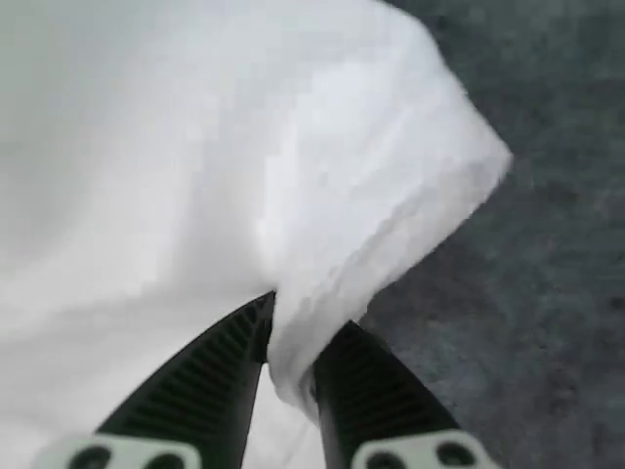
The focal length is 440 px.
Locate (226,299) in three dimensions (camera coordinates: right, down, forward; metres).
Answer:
(-0.030, 0.020, 0.138)

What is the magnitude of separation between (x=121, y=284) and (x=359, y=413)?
87 millimetres

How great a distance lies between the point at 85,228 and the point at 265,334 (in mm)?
62

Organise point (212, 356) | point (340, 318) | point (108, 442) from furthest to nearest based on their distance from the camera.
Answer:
point (340, 318)
point (212, 356)
point (108, 442)

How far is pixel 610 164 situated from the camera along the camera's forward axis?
13.0cm

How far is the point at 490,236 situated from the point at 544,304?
0.033 metres

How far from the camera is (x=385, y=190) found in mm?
120

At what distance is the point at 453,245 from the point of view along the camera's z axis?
5.46 inches

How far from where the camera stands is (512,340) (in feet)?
0.500

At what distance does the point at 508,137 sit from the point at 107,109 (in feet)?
0.365

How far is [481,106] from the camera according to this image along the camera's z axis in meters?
0.122

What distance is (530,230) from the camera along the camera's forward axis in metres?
0.137

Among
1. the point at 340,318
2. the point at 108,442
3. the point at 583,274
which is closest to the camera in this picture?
the point at 108,442

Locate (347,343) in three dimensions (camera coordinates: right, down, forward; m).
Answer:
(0.006, 0.027, 0.110)

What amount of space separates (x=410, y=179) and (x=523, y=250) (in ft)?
0.162

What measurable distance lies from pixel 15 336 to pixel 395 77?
0.138 m

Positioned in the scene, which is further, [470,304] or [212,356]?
[470,304]

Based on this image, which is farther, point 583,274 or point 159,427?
point 583,274

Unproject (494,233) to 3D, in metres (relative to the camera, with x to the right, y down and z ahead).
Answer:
(0.054, -0.001, 0.137)

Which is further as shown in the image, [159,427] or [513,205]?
[513,205]

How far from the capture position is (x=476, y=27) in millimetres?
115

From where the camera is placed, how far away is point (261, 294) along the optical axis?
13.6 cm

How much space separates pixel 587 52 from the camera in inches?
4.63
